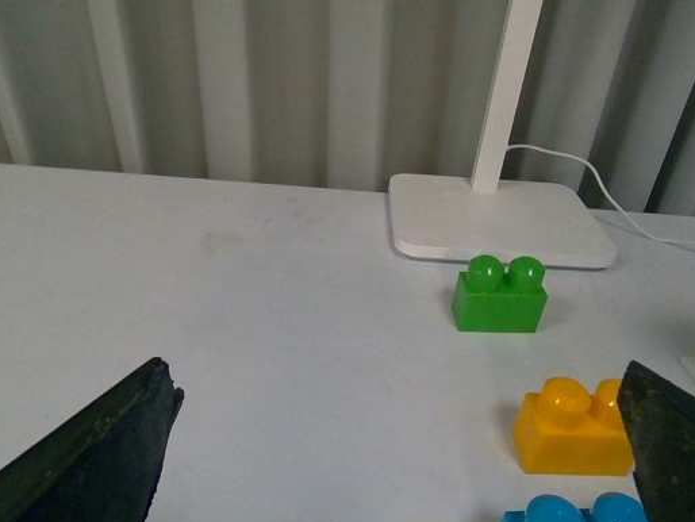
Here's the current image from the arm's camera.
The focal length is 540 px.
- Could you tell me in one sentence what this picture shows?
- Between two dark gripper fingers, a white tabletop holds a few colorful toy building blocks and a white stand, with pale curtains hanging behind.
- What's the distance between the surface at (529, 353) and the block at (569, 428)? Reply in plain English.
- I'd say 0.115 m.
- Tell me the distance from the viewpoint to the surface at (318, 54). Reply in plain English.
- The surface at (318, 54) sits about 0.627 m away.
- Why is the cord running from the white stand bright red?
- The cord running from the stand is actually white, not red.
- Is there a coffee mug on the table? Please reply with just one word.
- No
